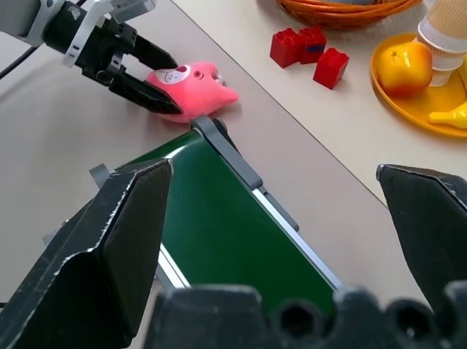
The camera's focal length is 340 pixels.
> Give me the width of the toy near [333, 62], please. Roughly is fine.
About 3cm
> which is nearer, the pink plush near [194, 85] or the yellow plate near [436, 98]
The pink plush
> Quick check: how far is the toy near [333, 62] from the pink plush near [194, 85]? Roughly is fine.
About 18cm
